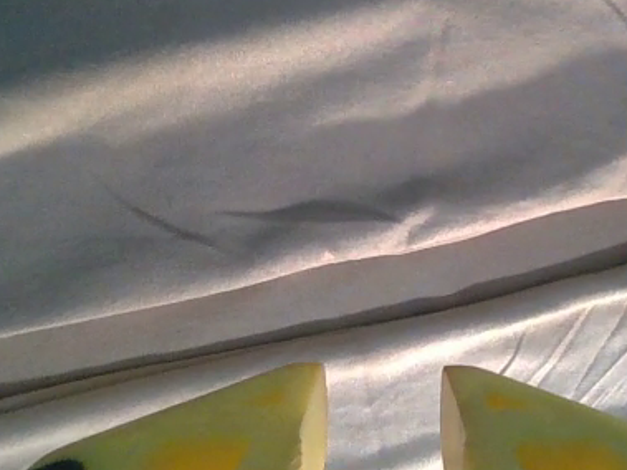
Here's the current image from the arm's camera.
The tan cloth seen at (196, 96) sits 8.3 centimetres from the gripper's fingertips.
